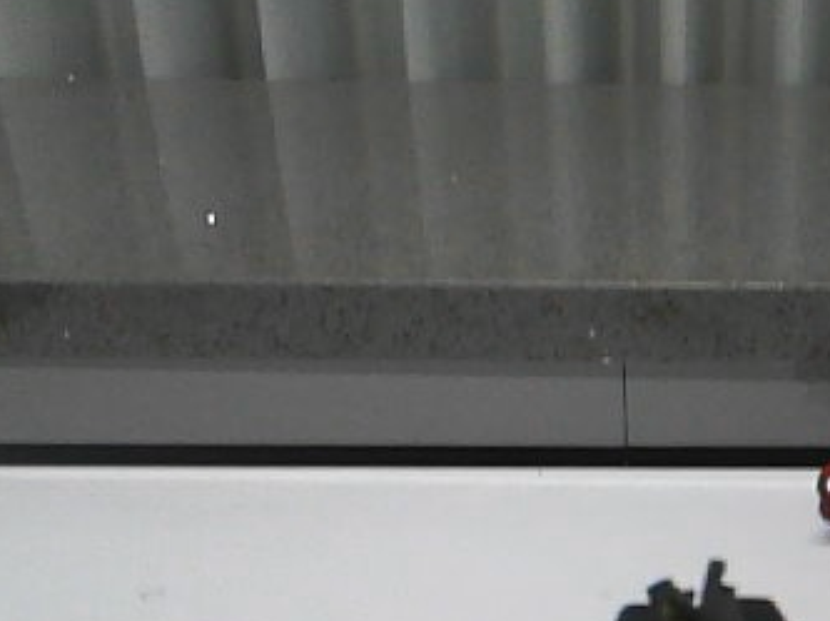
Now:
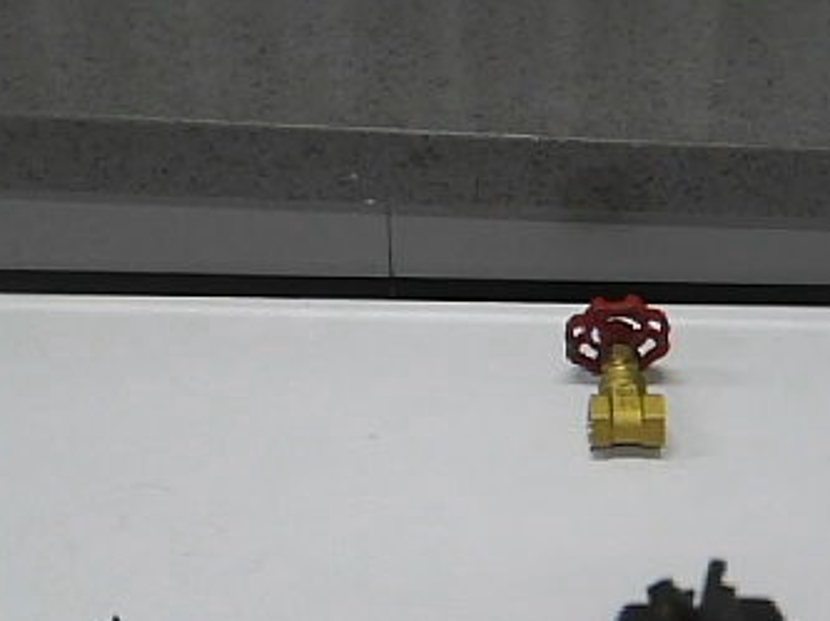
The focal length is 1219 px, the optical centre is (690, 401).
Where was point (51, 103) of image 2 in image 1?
[302, 272]
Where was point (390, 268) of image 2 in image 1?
[630, 435]
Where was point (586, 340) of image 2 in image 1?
out of view
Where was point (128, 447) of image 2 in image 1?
[350, 607]
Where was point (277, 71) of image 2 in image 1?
[518, 243]
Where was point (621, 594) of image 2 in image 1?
out of view
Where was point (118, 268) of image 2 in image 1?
[353, 441]
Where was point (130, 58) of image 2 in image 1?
[379, 239]
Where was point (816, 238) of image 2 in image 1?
out of view
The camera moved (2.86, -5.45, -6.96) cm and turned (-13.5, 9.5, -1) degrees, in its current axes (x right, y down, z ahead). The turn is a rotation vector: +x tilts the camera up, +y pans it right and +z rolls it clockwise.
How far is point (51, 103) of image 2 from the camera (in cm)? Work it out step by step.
In image 1: (302, 272)
Lens distortion: small
With the camera's turn undone = (302, 272) rotated by (13.5, -9.5, 1) degrees = (38, -64)
Disparity in y = -64 - 103 = -167 px
Pixels from centre = -64 - 401 = -465 px
Depth = (focal length * move down - pixels from centre * move ahead) / disparity = (1219 * (-5.45) - (-465) * (-6.96)) / (-167) = (-6643.55 - 3236.4) / (-167) = -9879.95 / (-167) = 59.2 cm
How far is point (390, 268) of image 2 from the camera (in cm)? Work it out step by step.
In image 1: (630, 435)
Lens distortion: small
With the camera's turn undone = (630, 435) rotated by (13.5, -9.5, 1) degrees = (421, 138)
Disparity in y = 138 - 268 = -130 px
Pixels from centre = 138 - 401 = -263 px
Depth = (focal length * move down - pixels from centre * move ahead) / disparity = (1219 * (-5.45) - (-263) * (-6.96)) / (-130) = (-6643.55 - 1830.48) / (-130) = -8474.03 / (-130) = 65.2 cm
